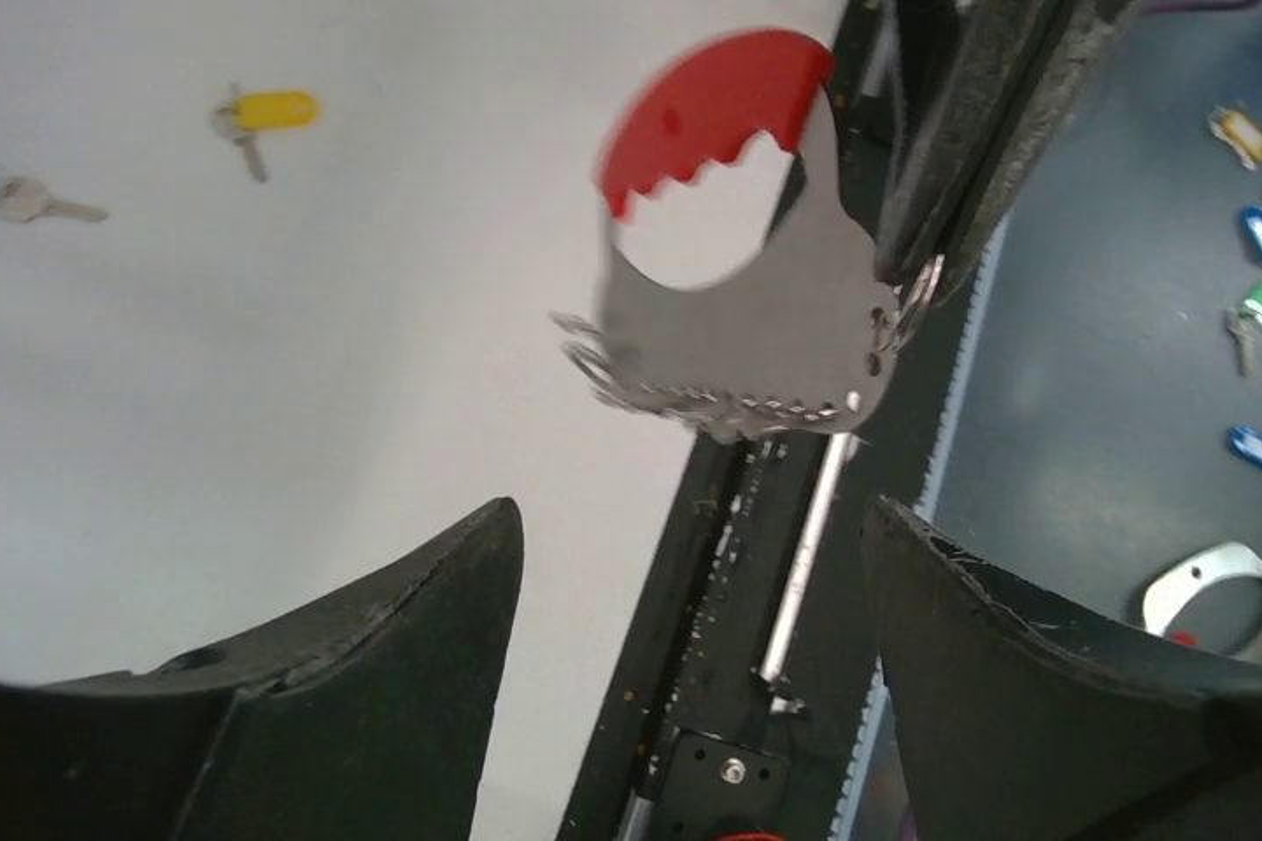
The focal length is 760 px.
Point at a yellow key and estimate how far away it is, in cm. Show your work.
Position in the image: (277, 109)
Edges: (234, 113), (316, 106)
Apparent span = √((316 − 234)² + (113 − 106)²) = 82 px
True span ≈ 4.7 cm
Distance from the camera = focal length × true span / apparent span = 760 × 4.7 / 82 = 43.6 cm
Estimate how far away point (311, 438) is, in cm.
42.5
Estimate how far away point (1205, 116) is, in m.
0.598
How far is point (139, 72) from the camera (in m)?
0.441
